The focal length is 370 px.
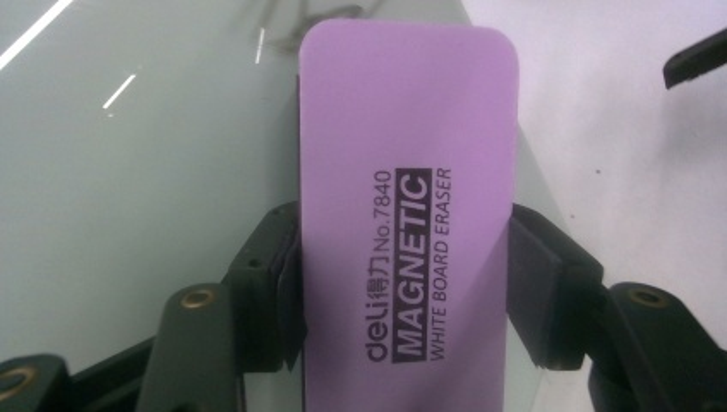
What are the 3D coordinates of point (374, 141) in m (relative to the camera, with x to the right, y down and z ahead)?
(0.002, -0.014, 0.079)

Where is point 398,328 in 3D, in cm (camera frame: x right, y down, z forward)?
(0.8, 2.8, 8.4)

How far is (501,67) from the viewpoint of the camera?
8.2cm

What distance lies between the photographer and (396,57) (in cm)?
7.9

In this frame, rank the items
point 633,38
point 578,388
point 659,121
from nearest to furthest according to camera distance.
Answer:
point 578,388, point 659,121, point 633,38

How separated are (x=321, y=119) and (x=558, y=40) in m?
0.41

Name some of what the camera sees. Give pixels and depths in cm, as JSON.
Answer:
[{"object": "purple eraser", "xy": [403, 213], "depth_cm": 8.0}]

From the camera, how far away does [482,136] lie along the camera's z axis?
0.269ft

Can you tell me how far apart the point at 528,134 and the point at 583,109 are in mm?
55

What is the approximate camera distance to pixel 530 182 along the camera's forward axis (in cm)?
31.4

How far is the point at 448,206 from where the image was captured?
82mm

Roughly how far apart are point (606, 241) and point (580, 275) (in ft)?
0.82

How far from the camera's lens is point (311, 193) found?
8.0 cm

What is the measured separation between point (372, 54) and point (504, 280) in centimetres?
5.9

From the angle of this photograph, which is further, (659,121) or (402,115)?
(659,121)

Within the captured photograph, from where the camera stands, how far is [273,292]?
67mm

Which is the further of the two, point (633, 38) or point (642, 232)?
point (633, 38)

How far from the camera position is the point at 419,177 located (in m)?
0.08
